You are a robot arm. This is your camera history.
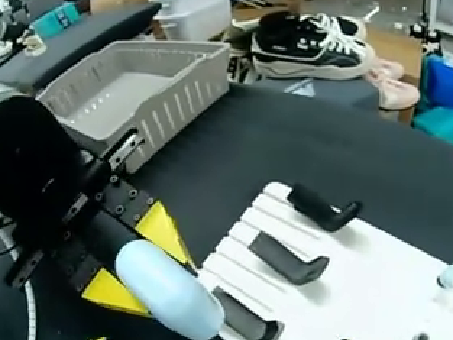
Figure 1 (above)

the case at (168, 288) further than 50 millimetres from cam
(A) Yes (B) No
(A)

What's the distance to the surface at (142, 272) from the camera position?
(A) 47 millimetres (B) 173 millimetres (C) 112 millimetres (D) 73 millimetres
(C)

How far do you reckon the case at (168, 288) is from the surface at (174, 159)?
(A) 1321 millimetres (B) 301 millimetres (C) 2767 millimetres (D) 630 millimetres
(B)

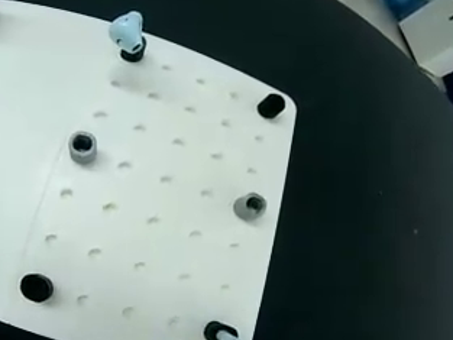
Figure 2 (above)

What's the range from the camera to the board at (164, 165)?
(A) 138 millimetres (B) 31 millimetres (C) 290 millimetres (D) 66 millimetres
(A)

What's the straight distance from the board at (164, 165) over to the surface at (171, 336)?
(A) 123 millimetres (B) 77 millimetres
(B)

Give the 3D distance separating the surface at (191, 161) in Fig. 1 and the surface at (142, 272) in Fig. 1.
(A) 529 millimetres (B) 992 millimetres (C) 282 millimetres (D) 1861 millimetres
(C)

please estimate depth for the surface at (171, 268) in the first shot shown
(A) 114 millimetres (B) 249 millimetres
(A)

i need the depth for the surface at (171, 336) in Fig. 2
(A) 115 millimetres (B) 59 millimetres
(A)

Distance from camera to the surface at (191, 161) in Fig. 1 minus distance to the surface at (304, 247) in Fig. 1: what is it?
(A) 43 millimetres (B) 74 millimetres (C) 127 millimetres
(C)

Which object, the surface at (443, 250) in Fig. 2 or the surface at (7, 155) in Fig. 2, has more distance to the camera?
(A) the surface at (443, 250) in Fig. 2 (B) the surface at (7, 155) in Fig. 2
(A)

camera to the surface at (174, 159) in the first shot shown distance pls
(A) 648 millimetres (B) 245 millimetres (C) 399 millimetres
(C)

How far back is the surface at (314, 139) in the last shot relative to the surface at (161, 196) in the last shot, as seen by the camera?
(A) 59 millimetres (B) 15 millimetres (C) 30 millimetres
(A)

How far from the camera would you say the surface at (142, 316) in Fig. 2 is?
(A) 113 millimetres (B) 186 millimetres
(A)

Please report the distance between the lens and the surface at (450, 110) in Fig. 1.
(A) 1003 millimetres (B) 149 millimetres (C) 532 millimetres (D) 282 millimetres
(A)

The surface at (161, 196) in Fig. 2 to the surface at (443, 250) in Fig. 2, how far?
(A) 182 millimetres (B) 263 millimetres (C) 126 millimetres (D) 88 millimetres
(B)

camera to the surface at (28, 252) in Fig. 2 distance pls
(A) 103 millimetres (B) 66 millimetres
(A)

